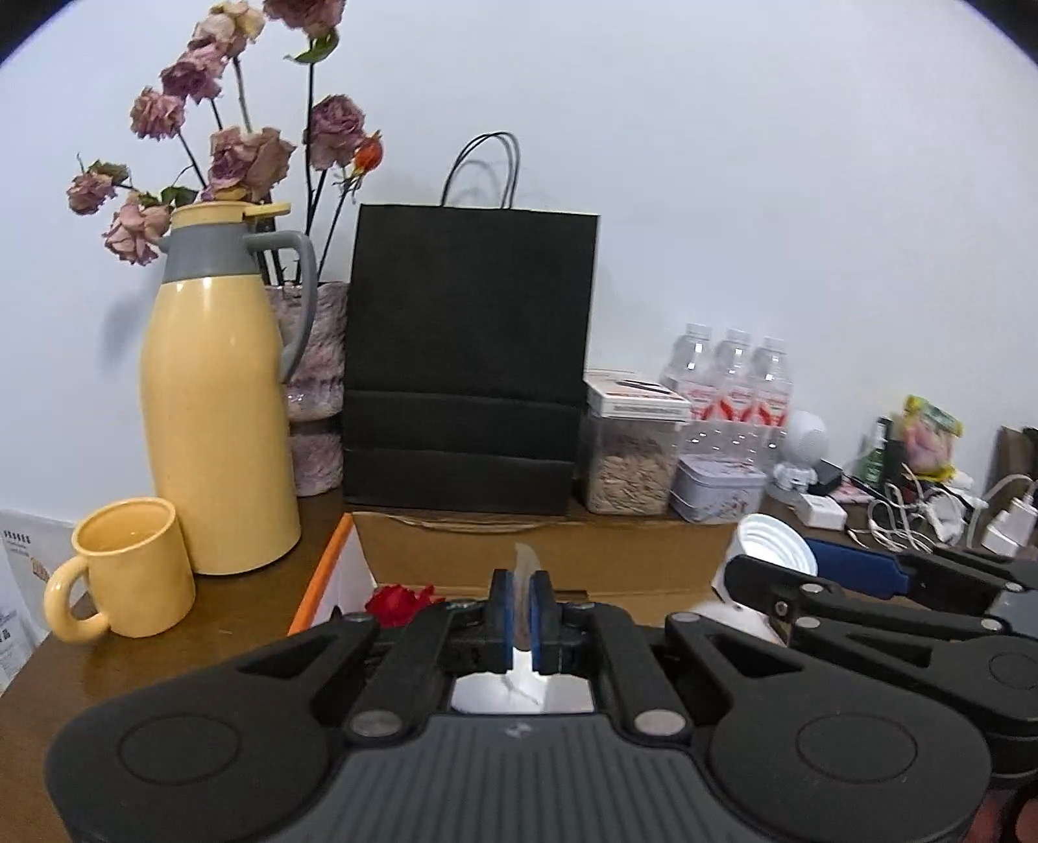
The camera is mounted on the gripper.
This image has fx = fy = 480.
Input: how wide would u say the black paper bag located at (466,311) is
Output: About 9.8 inches
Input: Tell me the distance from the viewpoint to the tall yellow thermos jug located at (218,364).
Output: About 12.3 inches
